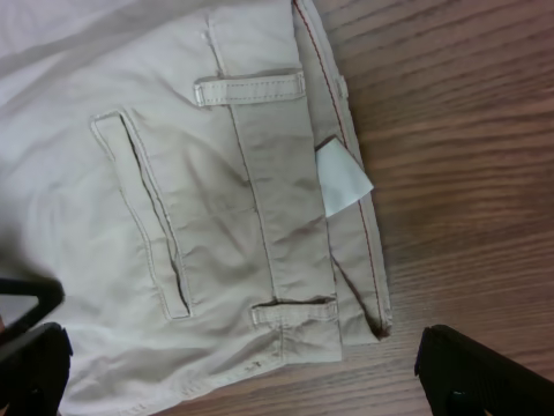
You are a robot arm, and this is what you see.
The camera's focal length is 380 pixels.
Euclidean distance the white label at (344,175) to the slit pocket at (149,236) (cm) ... 13.2
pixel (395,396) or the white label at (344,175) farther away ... pixel (395,396)
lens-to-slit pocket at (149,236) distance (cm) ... 24.5
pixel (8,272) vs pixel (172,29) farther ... pixel (8,272)
